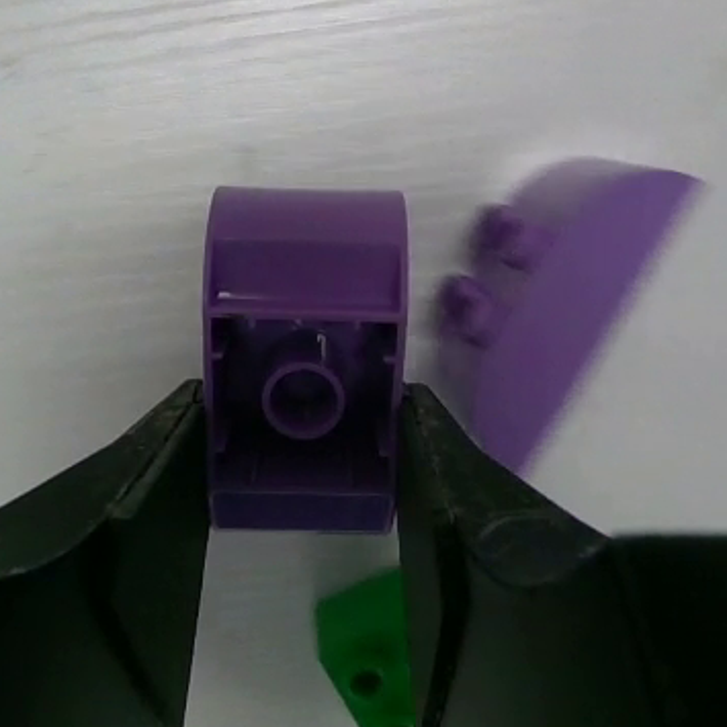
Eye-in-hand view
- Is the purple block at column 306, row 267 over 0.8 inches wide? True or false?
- true
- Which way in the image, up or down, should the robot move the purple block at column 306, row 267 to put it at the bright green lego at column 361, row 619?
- down
